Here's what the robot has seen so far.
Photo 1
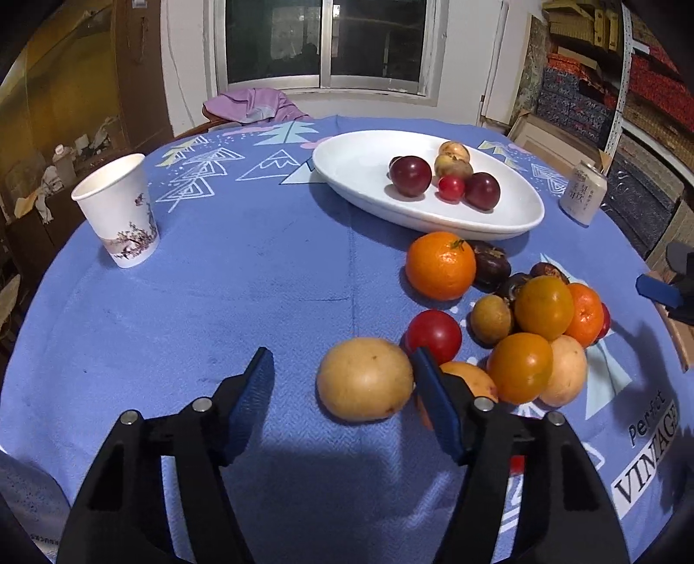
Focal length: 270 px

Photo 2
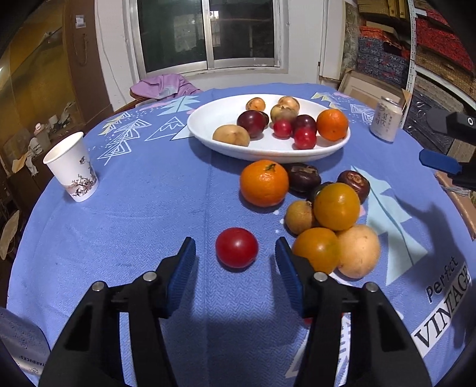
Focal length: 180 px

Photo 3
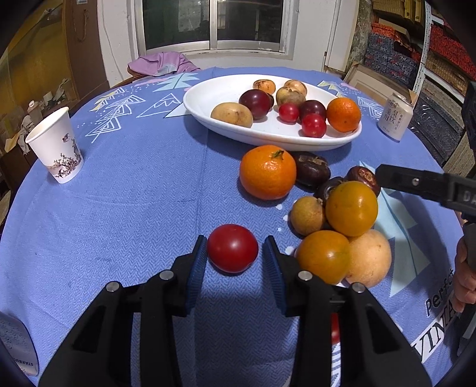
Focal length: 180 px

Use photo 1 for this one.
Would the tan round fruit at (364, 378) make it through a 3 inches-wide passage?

Yes.

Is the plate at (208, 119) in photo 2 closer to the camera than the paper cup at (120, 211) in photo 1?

No.

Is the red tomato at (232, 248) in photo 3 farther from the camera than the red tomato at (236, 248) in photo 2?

No.

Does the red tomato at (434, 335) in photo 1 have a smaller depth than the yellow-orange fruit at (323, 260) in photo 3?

No.

